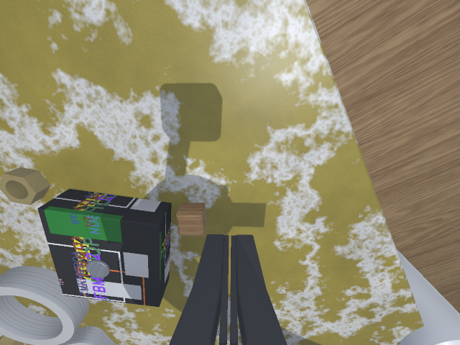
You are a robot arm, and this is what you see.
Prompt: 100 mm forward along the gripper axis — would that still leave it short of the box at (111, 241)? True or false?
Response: False

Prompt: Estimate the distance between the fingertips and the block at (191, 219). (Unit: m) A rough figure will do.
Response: Roughly 0.07 m

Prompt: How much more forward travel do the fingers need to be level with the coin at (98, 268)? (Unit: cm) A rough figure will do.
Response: Roughly 4 cm

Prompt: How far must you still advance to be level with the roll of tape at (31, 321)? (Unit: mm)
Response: Roughly 70 mm

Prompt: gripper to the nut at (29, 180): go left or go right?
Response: Left

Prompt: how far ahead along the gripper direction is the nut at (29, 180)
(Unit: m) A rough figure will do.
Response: Roughly 0.07 m

